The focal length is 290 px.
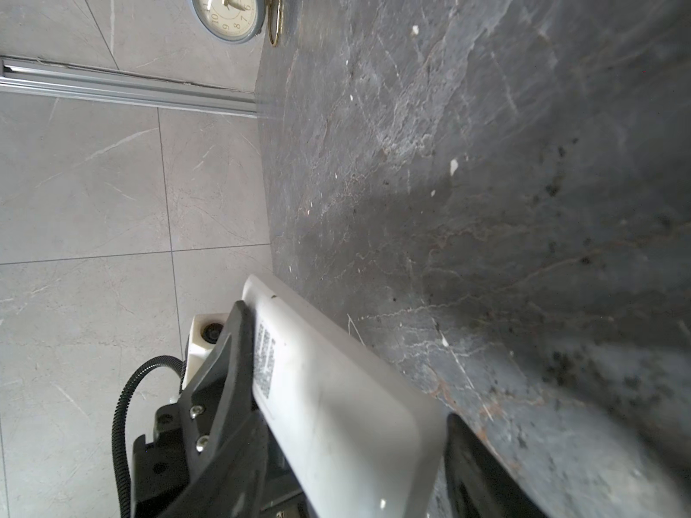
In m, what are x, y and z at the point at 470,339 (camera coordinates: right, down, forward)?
(0.056, 0.034, 0.127)

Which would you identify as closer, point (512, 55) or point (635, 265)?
point (635, 265)

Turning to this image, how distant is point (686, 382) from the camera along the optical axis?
0.07m

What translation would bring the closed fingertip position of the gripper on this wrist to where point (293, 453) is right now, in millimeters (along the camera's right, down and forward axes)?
(-21, 16, 13)

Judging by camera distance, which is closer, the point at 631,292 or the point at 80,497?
the point at 631,292

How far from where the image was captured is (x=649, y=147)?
2.73 inches

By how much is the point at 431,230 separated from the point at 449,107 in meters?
0.05

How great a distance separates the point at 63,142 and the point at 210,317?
0.53 m

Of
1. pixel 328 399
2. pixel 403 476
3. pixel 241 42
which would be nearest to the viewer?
pixel 403 476

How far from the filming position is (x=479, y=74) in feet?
0.36

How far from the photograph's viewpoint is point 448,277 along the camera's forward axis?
13.6 cm

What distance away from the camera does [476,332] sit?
12.4cm

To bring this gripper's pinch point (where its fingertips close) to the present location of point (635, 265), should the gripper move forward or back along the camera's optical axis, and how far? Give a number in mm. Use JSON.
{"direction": "back", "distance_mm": 21}

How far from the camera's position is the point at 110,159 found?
0.55 m

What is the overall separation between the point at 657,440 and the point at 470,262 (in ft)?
0.23

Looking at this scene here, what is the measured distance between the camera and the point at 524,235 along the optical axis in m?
0.10

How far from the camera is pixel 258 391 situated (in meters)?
0.14

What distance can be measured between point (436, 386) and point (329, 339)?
0.08 metres

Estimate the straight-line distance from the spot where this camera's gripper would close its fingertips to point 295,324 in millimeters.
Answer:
41

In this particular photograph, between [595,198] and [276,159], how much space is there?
0.43 meters

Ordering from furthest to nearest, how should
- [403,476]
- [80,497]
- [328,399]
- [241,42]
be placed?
[80,497] > [241,42] > [328,399] > [403,476]

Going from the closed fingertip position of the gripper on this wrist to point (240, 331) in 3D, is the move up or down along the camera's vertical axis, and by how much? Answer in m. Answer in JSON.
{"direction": "up", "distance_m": 0.018}

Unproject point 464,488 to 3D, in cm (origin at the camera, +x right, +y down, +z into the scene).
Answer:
(3.2, 5.8, 7.6)

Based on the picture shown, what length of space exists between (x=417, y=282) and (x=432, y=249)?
22 millimetres

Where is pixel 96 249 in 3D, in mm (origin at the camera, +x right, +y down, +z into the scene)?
(-442, -16, 531)

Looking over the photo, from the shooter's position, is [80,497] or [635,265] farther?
[80,497]

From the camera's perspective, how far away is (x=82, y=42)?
464 millimetres
